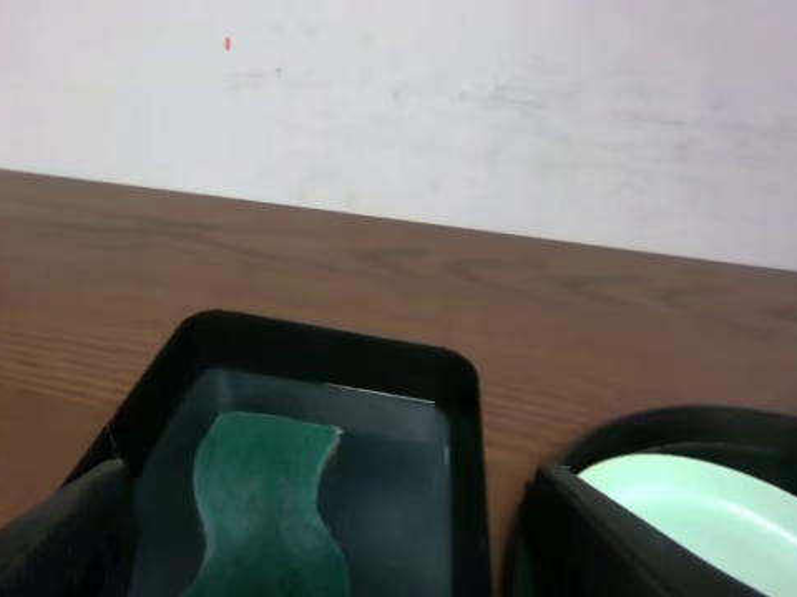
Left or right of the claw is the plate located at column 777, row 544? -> right
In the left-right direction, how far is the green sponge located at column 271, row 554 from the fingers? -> left: 1.0 inches
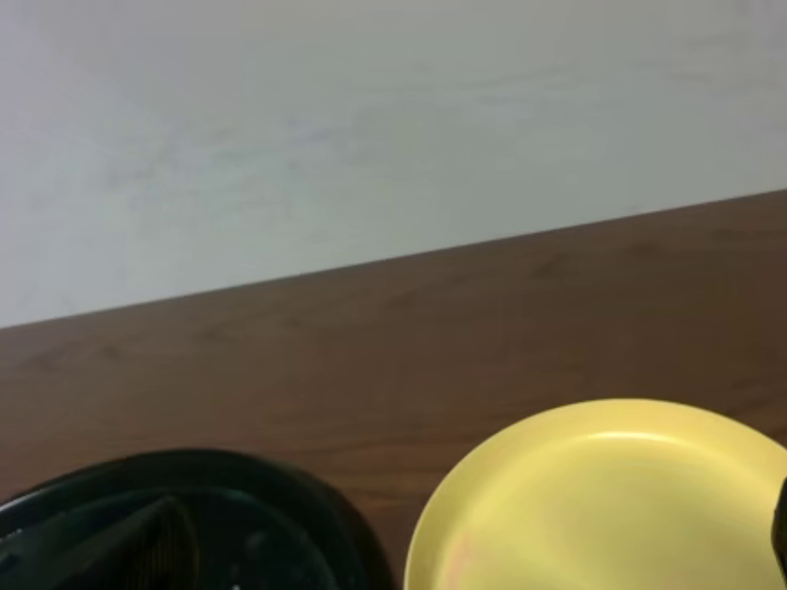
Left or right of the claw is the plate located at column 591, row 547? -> right
